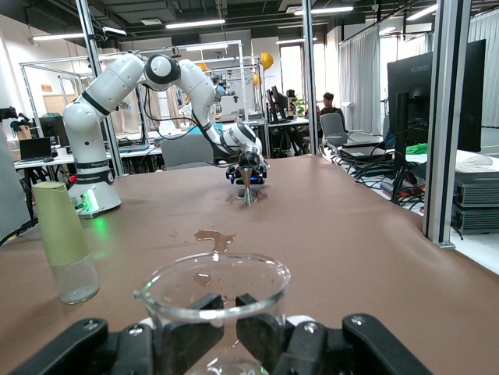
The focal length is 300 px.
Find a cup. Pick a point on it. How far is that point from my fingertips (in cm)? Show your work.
Where the fingertips would meet: at (231, 298), depth ≈ 16.4 cm
Cup: at (214, 305), depth ≈ 13.9 cm
Forward = object depth − fingertip depth = 13.9 − 16.4 = -2.5 cm
Right of the fingertips ≈ -0.6 cm
Down from the fingertips ≈ -0.6 cm
Distance = √(forward² + right² + down²) = √((-2.5)² + (-0.6)² + (-0.6)²) = 2.6 cm
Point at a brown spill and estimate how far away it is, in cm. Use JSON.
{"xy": [222, 240], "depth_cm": 79.5}
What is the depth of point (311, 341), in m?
0.104
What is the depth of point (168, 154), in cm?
263.8
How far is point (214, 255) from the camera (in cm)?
19.7
